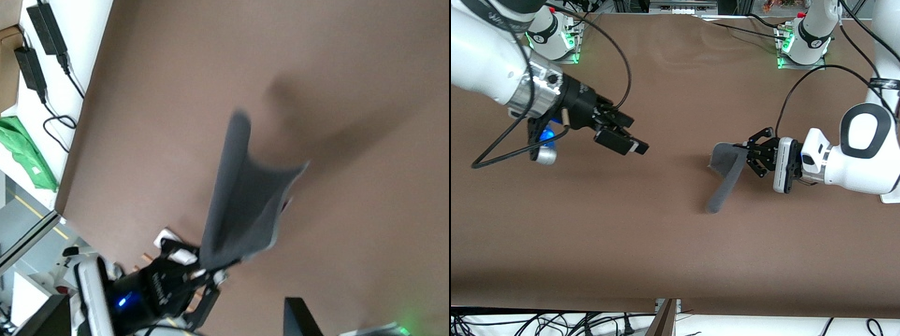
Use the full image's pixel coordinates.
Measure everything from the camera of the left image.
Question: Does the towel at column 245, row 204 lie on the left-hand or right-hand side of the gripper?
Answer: right

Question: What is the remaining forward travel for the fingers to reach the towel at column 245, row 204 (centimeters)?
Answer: 32.8 centimeters

